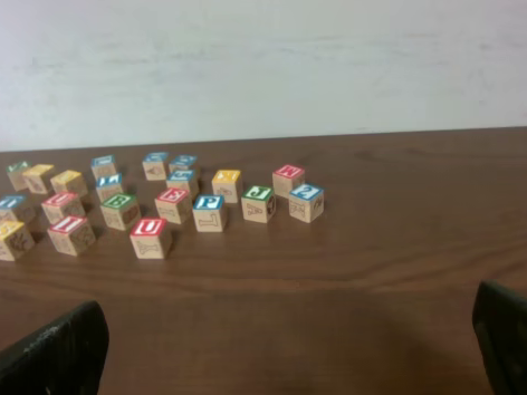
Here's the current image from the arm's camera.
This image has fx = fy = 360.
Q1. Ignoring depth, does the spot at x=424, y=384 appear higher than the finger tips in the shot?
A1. no

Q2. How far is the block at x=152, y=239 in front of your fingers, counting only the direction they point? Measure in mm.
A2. 235

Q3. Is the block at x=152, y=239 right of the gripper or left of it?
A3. left

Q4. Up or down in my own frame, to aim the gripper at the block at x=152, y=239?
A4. down

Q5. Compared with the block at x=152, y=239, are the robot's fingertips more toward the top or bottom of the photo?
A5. bottom

